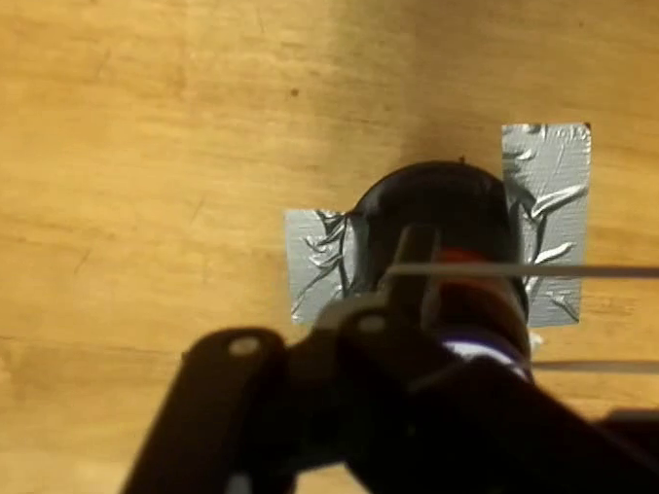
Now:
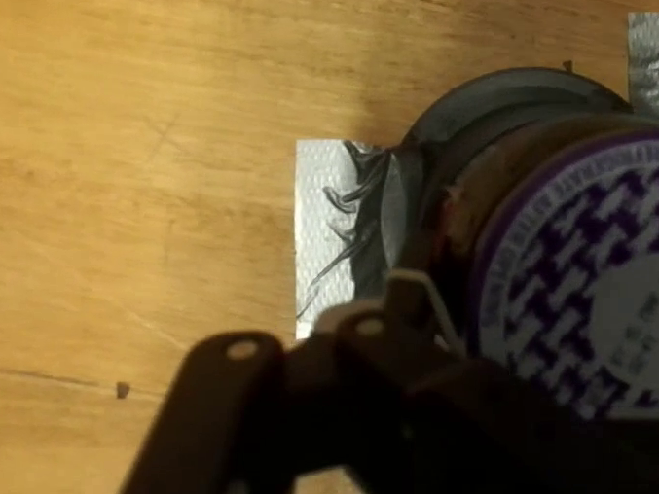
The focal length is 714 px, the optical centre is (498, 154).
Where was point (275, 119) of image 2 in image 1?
[269, 197]
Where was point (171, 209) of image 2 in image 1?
[206, 253]
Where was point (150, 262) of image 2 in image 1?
[195, 283]
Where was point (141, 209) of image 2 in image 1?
[186, 253]
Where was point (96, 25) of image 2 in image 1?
[145, 144]
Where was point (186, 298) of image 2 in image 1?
[220, 303]
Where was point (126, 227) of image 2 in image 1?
[177, 264]
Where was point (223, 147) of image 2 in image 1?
[236, 215]
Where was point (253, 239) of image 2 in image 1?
[260, 269]
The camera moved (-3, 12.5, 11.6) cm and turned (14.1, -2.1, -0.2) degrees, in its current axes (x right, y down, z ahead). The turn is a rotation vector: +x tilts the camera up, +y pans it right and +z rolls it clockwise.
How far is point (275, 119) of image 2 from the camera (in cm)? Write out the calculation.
Match in image 1: (269, 197)
Lens distortion: small
Corrected for the turn = (269, 197) rotated by (-14.1, 2.1, 0.2) degrees = (287, 377)
Disparity in y = 377 − 119 = 258 px
Pixels from centre = 377 − 154 = 223 px
Depth = (focal length × move down − pixels from centre × move ahead) ÷ disparity = (714 × 12.5 − 223 × 11.6) ÷ 258 = (8925 − 2586.8) ÷ 258 = 6338.2 ÷ 258 = 24.6 cm
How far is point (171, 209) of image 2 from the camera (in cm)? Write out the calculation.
Match in image 1: (206, 253)
Lens distortion: small
Corrected for the turn = (206, 253) rotated by (-14.1, 2.1, 0.2) degrees = (217, 438)
Disparity in y = 438 − 209 = 229 px
Pixels from centre = 438 − 154 = 284 px
Depth = (focal length × move down − pixels from centre × move ahead) ÷ disparity = (714 × 12.5 − 284 × 11.6) ÷ 229 = (8925 − 3294.4) ÷ 229 = 5630.6 ÷ 229 = 24.6 cm
